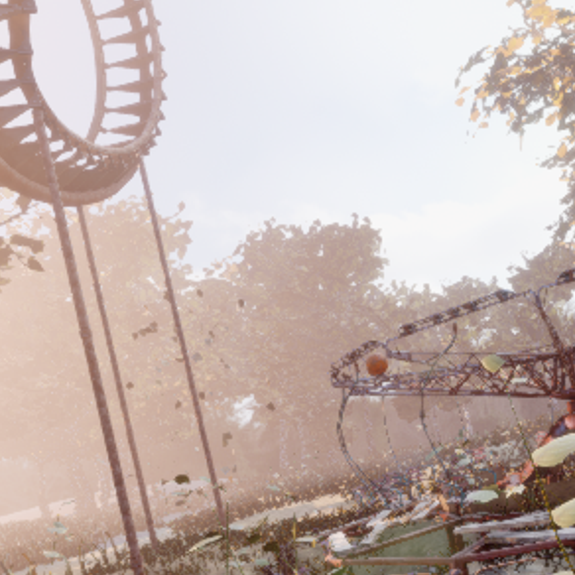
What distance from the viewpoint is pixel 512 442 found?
35968 mm

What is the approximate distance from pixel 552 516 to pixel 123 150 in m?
16.5

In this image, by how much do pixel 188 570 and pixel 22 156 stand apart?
9.82m

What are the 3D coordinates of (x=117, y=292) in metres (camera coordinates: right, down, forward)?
(-17.55, 1.40, 75.29)

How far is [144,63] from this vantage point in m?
24.6

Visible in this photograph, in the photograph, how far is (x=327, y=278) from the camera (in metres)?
69.6

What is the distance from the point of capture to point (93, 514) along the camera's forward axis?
2207 inches

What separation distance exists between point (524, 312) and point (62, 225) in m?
62.9

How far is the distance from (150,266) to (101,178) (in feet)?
203

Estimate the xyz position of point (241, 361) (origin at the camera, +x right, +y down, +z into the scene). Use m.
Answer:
(-5.23, 9.83, 82.21)

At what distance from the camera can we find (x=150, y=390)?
230 feet

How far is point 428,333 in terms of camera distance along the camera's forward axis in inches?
2882

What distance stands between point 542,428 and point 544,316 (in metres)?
33.1

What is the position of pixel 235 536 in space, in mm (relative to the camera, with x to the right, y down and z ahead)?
(-1489, 7316, 18131)

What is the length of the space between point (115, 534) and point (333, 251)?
37.4 metres

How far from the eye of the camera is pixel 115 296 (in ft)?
247

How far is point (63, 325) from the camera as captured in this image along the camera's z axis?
213ft

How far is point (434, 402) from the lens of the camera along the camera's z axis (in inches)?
2074
